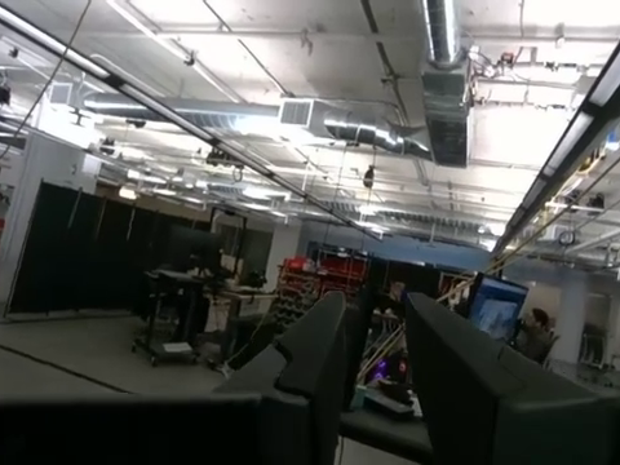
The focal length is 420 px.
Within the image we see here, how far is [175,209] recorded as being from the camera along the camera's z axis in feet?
19.426

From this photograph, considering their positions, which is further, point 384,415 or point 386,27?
point 386,27

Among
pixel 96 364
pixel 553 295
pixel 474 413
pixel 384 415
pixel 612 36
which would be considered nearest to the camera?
pixel 474 413

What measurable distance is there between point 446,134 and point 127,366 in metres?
3.552

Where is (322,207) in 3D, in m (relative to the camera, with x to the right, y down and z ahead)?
(0.171, -0.332, 5.560)

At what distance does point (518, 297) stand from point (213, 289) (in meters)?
3.787

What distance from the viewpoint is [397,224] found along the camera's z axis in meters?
5.444

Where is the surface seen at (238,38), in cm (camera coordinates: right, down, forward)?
(-59.4, -162.4, 354.2)

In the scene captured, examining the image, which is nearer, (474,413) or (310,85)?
(474,413)

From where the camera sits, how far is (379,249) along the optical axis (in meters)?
5.458

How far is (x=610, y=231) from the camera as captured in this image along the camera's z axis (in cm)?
483.5

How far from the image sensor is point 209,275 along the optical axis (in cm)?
470.8

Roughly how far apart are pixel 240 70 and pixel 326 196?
2.110 m

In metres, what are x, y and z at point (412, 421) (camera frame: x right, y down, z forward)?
(0.312, 0.575, 1.241)

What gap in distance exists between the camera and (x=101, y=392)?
336.2 cm

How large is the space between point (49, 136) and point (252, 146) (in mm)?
2386

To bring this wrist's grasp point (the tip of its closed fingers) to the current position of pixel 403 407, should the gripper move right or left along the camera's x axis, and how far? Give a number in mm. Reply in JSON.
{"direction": "right", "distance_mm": 276}

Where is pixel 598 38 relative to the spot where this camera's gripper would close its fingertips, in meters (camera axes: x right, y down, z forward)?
(1.826, -1.264, 2.428)

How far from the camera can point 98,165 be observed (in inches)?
221.17

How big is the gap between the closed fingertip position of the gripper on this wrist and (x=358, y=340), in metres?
1.237

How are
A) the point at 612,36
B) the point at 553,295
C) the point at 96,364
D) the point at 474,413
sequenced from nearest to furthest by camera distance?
the point at 474,413 → the point at 612,36 → the point at 96,364 → the point at 553,295

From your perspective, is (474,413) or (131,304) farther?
(131,304)

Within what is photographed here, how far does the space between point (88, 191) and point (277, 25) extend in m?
3.587

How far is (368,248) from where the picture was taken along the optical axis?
5497 mm

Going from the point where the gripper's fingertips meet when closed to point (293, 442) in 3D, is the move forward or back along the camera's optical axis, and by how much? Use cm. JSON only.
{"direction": "back", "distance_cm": 7.1}

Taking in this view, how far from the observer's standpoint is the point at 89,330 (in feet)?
15.961

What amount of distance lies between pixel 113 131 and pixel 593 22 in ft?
17.640
